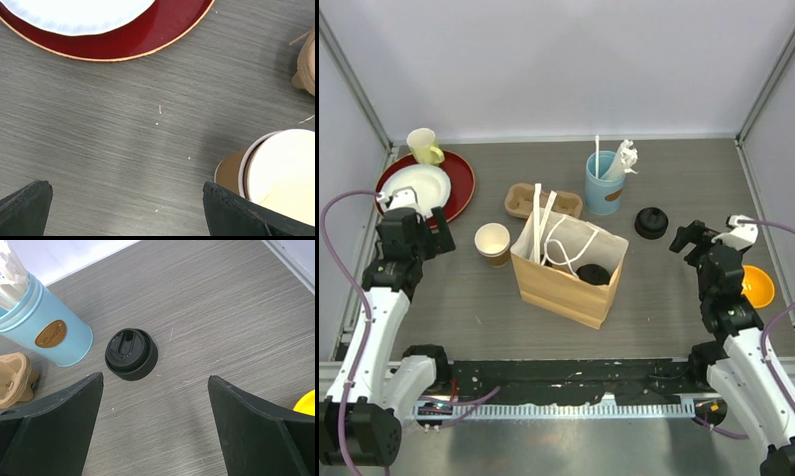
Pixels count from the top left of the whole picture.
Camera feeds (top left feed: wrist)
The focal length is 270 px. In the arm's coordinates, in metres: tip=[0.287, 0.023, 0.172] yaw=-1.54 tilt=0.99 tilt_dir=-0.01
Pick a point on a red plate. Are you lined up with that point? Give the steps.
Red plate: at (138, 42)
Where the gripper would land, going straight down: (118, 188)
Gap right in the image ~ 0.021 m
Gap up in the image ~ 0.167 m
Image right, in the arm's axes = (cos(yaw), sin(yaw)) = (cos(-1.54), sin(-1.54)) = (0.031, -1.000)
Image up, in the arm's axes = (-sin(yaw), cos(yaw)) = (1.000, 0.031)
Move = gap right * image right + gap up * image up = 0.021 * (0.031, -1.000) + 0.167 * (1.000, 0.031) = (0.168, -0.016) m
Goal = tip + move = (0.287, 0.023) + (0.168, -0.016) = (0.455, 0.007) m
Length of the move = sqrt(0.168**2 + (-0.016)**2) = 0.169 m
Lined up (within 0.02 m)? 0.169 >= 0.02, so no
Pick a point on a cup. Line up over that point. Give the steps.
Cup: at (293, 177)
Where the gripper would land, going straight down: (118, 188)
Gap right in the image ~ 0.170 m
Gap up in the image ~ 0.011 m
Image right, in the arm's axes = (cos(yaw), sin(yaw)) = (cos(-1.54), sin(-1.54)) = (0.031, -1.000)
Image up, in the arm's axes = (-sin(yaw), cos(yaw)) = (1.000, 0.031)
Move = gap right * image right + gap up * image up = 0.170 * (0.031, -1.000) + 0.011 * (1.000, 0.031) = (0.016, -0.170) m
Goal = tip + move = (0.287, 0.023) + (0.016, -0.170) = (0.303, -0.147) m
Length of the move = sqrt(0.016**2 + (-0.170)**2) = 0.171 m
Lined up before moving (within 0.02 m)? 0.171 >= 0.02, so no
